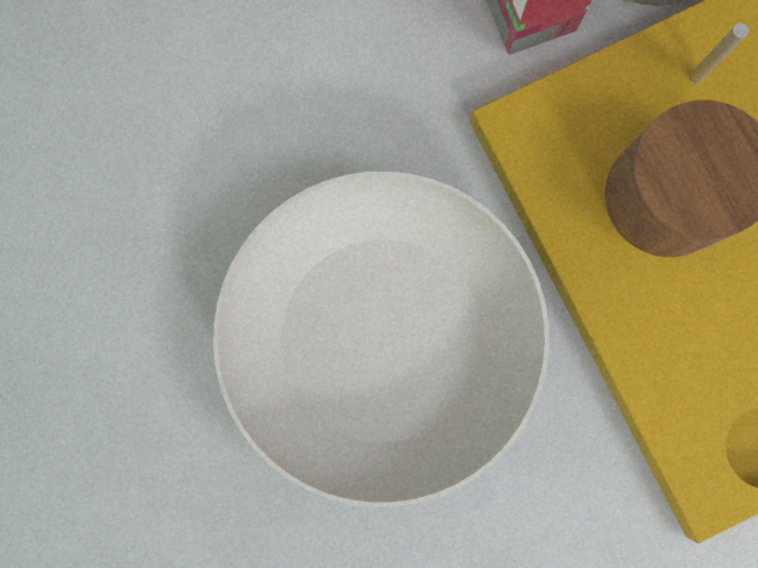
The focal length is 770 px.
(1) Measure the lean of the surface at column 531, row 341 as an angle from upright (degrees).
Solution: 24°
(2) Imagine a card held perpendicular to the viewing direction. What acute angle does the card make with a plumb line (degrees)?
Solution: 83°
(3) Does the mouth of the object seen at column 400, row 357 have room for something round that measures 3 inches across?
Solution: yes
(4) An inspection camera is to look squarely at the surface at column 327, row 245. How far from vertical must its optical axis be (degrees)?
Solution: 38°
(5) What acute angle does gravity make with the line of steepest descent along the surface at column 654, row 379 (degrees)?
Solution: 90°
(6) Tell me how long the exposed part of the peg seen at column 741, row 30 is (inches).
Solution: 2 inches
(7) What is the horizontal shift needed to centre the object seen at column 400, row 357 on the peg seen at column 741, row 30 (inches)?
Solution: 7 inches
